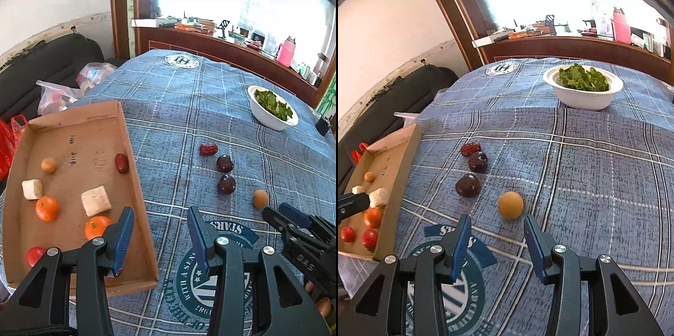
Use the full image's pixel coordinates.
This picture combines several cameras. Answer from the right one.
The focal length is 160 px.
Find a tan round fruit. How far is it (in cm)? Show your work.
Position in the image: (510, 204)
Edge pixels: (510, 191), (510, 220)
Apparent span = 220 - 191 = 29 px
Physical span ~ 2.9 cm
Depth = focal length * physical span / apparent span = 160 * 2.9 / 29 = 16.0 cm
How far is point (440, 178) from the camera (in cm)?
23.3
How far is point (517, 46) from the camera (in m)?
0.662
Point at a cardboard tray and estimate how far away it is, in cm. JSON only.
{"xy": [406, 165], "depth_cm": 25.8}
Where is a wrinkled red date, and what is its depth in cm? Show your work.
Position in the image: (470, 149)
Edge pixels: (460, 153), (479, 144)
Apparent span = sqrt((479 - 460)**2 + (153 - 144)**2) = 21 px
Physical span ~ 3.2 cm
Depth = focal length * physical span / apparent span = 160 * 3.2 / 21 = 24.4 cm
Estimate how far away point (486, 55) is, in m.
0.921
